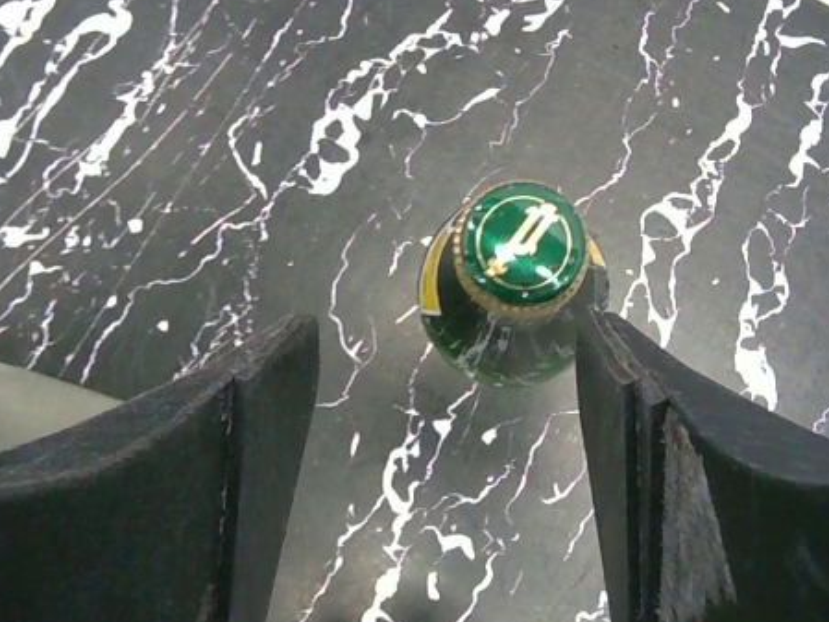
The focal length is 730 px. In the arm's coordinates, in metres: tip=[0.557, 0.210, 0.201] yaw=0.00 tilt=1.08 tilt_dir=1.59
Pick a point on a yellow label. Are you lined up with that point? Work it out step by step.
Yellow label: at (431, 299)
Where the gripper would land if lowered straight down: (460, 342)
Offset right in the image ≈ -0.009 m
Offset up in the image ≈ 0.012 m
Image right, in the arm's axes = (cos(yaw), sin(yaw)) = (cos(0.00), sin(0.00)) = (1.000, 0.000)
Image up, in the arm's axes = (-sin(yaw), cos(yaw)) = (0.000, 1.000)
Move = offset right × image right + offset up × image up = -0.009 × (1.000, 0.000) + 0.012 × (0.000, 1.000) = (-0.009, 0.012) m
Target = tip + move = (0.557, 0.210) + (-0.009, 0.012) = (0.548, 0.222) m
Length of the move = √((-0.009)² + 0.012²) = 0.015 m
Lined up (within 0.02 m)? 0.015 < 0.02, so yes
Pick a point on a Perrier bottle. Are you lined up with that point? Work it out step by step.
Perrier bottle: at (512, 272)
Where the gripper would land if lowered straight down: (460, 342)
Offset right in the image ≈ 0.013 m
Offset up in the image ≈ 0.009 m
Image right, in the arm's axes = (cos(yaw), sin(yaw)) = (cos(0.00), sin(0.00)) = (1.000, 0.000)
Image up, in the arm's axes = (-sin(yaw), cos(yaw)) = (0.000, 1.000)
Move = offset right × image right + offset up × image up = 0.013 × (1.000, 0.000) + 0.009 × (0.000, 1.000) = (0.013, 0.009) m
Target = tip + move = (0.557, 0.210) + (0.013, 0.009) = (0.570, 0.219) m
Length of the move = √(0.013² + 0.009²) = 0.016 m
Lined up (within 0.02 m)? 0.016 < 0.02, so yes
